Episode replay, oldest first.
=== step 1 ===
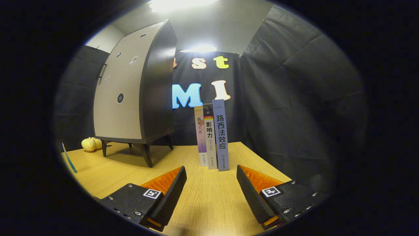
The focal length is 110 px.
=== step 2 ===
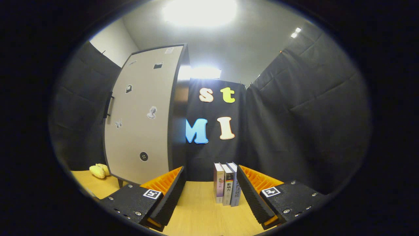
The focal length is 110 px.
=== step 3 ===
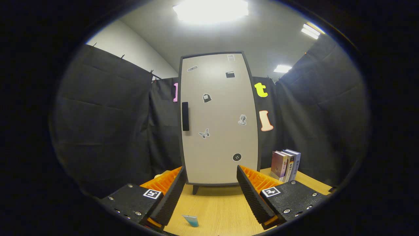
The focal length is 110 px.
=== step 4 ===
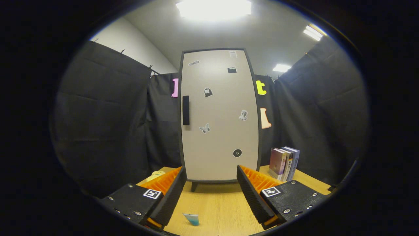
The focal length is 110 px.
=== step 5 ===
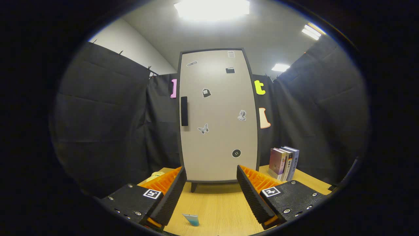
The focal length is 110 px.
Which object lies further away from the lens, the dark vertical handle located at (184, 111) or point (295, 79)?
The more distant is point (295, 79).

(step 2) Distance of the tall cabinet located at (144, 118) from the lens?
I'd say 14.3 in.

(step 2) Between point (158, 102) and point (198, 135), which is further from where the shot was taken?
The farther one is point (198, 135).

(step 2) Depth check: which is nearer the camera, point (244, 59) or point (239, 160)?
Going with point (239, 160).

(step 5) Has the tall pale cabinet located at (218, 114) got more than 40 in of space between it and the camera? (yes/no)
no

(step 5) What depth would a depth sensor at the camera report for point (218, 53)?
It's roughly 18.9 in from the lens.

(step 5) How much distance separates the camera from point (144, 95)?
Depth: 43.4 in.

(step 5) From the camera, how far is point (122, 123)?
Roughly 30.4 in from the viewpoint.

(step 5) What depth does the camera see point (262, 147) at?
About 46.4 in from the camera.

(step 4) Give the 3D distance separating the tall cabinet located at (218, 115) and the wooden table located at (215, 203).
Approximately 18.2 in.

